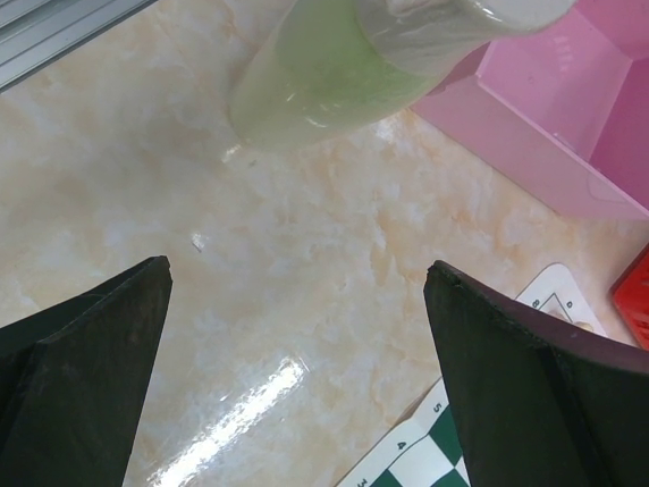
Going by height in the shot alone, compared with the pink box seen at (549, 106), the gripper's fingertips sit lower.
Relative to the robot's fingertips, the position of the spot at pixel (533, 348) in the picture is lower.
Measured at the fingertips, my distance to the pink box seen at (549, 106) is 29.1 centimetres.
